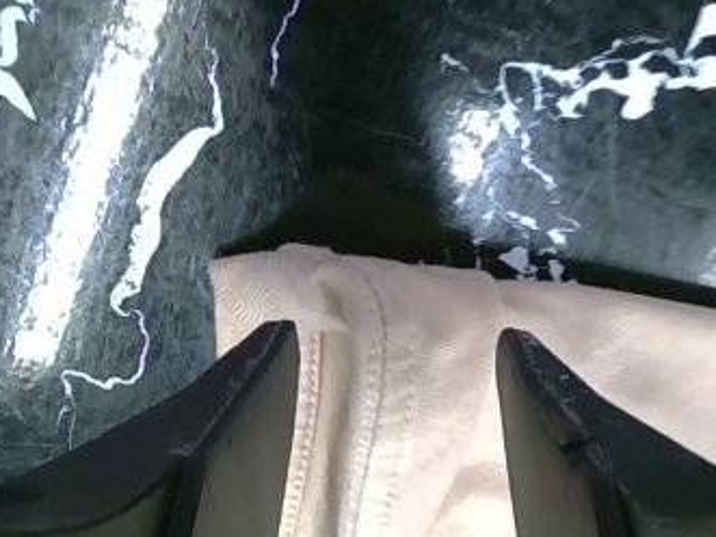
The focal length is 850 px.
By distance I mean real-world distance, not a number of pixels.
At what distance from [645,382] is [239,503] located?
0.402ft

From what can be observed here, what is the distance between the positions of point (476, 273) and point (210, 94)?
0.068 meters

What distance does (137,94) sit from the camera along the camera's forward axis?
0.571ft

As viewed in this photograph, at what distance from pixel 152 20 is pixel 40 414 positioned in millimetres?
97

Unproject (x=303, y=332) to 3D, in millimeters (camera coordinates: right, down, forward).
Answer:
(-11, 13, 171)

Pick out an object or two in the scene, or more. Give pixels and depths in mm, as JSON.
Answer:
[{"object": "stitched tan hem", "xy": [362, 429], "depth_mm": 173}]

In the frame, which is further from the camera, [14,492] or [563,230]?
[563,230]

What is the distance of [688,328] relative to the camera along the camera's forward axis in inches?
7.69

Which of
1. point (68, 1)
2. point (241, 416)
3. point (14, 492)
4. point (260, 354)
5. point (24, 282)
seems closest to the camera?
point (14, 492)

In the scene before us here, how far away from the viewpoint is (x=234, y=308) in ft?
0.600

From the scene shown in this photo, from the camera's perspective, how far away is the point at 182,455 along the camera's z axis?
0.089m

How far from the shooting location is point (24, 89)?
17.3cm

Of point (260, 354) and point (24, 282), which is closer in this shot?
point (260, 354)

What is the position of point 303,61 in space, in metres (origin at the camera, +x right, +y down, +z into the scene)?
(-0.011, -0.042, 0.173)

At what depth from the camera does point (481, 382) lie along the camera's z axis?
0.586ft

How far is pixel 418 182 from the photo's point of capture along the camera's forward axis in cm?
18.4

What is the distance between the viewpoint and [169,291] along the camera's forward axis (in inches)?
7.58
